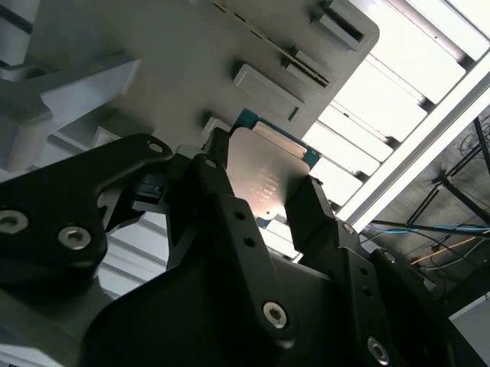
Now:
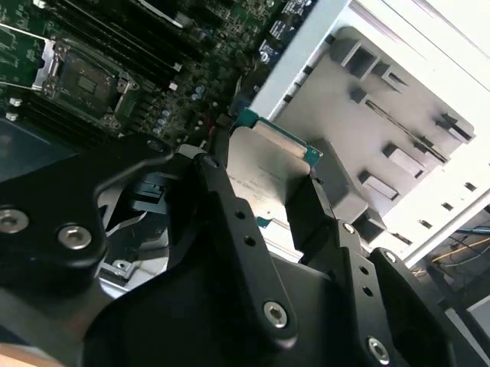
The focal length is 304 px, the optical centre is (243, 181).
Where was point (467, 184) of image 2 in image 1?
[387, 138]
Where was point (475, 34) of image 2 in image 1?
out of view
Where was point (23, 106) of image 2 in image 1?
out of view
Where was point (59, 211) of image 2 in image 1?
on the gripper
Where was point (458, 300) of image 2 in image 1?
hidden
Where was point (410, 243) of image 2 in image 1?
hidden
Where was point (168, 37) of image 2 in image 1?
out of view
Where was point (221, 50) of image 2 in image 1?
out of view
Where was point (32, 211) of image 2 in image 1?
on the gripper
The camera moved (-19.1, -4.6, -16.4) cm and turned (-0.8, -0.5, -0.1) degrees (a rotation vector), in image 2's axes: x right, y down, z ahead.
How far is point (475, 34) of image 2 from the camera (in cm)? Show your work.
Same point in image 1: out of view, so can't triangulate
Depth: about 33.4 cm
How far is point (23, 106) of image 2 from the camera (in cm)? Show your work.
Same point in image 1: out of view, so can't triangulate
Depth: about 35.4 cm
